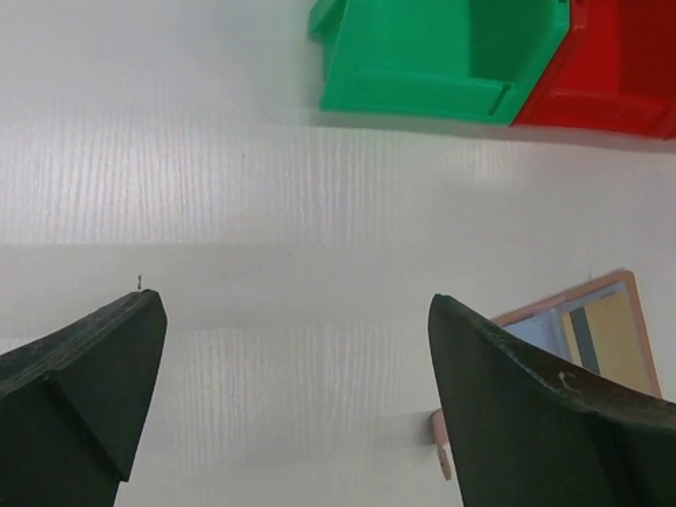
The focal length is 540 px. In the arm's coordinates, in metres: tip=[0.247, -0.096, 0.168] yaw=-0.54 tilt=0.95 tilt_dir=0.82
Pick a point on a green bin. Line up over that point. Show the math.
Green bin: pixel (432, 38)
Spot straight below the gripper: (226, 277)
Offset right in the picture: about 0.126 m
Offset up in the picture: about 0.149 m
Picture right, in the arm's axes = (cos(yaw), sin(yaw)) = (cos(-0.54), sin(-0.54)) = (0.858, -0.514)
Picture up, in the arm's axes = (-sin(yaw), cos(yaw)) = (0.514, 0.858)
Move = offset right * picture right + offset up * picture up = 0.126 * (0.858, -0.514) + 0.149 * (0.514, 0.858) = (0.185, 0.063) m
Target = tip + move = (0.247, -0.096) + (0.185, 0.063) = (0.432, -0.033) m
Length of the move = sqrt(0.185^2 + 0.063^2) = 0.195 m
Lined up to begin with (within 0.02 m)? 0.195 >= 0.02, so no
